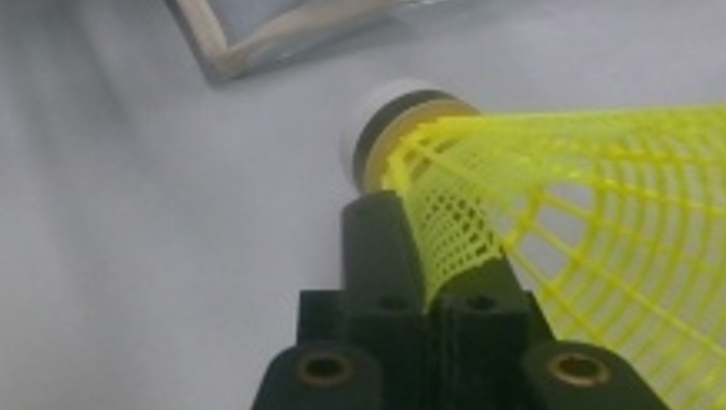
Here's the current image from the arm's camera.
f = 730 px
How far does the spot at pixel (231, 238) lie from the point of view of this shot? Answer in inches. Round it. Somewhere near 7 inches.
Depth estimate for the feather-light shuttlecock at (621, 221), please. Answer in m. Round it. Roughly 0.14 metres from the viewpoint.
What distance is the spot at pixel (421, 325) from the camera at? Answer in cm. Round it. Roughly 8 centimetres from the viewpoint.
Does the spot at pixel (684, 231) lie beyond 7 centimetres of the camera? yes
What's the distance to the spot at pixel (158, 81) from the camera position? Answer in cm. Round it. 24 centimetres or so.
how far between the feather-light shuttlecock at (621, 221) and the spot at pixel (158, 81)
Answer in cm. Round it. Around 16 centimetres, point to point.
